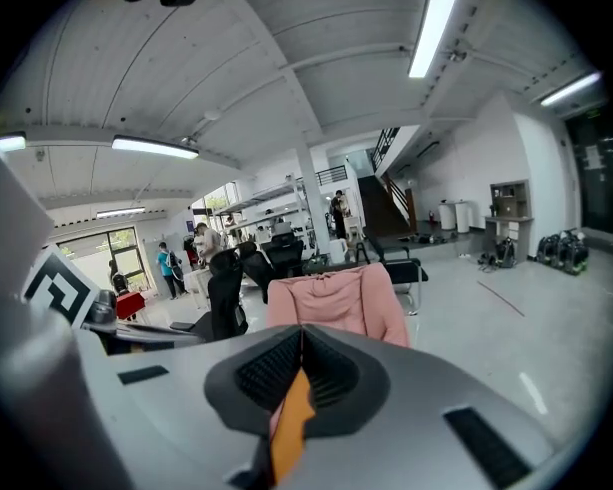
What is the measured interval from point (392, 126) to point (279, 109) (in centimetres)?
196.8

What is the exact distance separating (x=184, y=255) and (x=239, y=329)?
4.680 m

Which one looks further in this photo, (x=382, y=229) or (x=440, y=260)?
(x=382, y=229)

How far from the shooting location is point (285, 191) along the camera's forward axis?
2711mm

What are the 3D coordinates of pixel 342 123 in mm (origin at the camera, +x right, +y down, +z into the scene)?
(641, -2159, 2228)

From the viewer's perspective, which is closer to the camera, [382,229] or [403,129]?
[403,129]

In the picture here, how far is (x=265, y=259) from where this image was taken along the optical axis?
6.366ft

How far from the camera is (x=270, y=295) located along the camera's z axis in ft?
2.457

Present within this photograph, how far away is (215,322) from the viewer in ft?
2.970

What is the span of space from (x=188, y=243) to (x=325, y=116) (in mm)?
5656

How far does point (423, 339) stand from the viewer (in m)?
0.998

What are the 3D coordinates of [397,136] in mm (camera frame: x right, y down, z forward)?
(2358, -2826, 3086)

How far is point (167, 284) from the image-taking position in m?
3.107

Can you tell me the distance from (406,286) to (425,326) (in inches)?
29.51

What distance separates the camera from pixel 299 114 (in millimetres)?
1877

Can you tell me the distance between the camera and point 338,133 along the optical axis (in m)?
2.320

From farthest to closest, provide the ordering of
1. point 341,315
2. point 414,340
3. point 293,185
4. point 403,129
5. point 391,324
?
point 403,129 > point 293,185 > point 414,340 > point 341,315 > point 391,324

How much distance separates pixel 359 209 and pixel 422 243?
79.80 inches

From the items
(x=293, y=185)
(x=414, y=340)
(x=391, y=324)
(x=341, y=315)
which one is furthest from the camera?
(x=293, y=185)

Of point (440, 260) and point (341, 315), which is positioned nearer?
point (341, 315)

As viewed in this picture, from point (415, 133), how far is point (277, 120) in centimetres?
279.1

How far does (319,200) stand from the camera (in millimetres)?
2657

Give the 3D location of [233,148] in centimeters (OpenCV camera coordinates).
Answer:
(-133.2, -178.2, 234.0)
